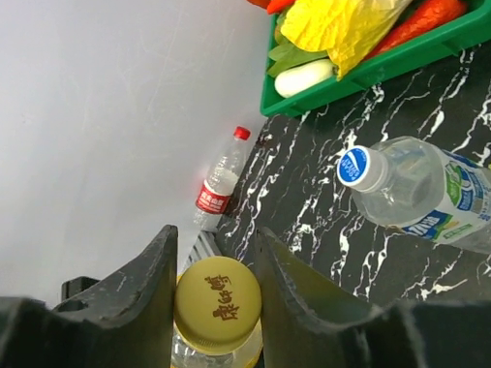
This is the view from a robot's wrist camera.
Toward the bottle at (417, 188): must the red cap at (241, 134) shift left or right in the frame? right
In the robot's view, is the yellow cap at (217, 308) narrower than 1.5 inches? yep
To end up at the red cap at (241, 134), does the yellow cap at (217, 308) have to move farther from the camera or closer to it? farther
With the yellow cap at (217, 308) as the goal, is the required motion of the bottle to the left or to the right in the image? left
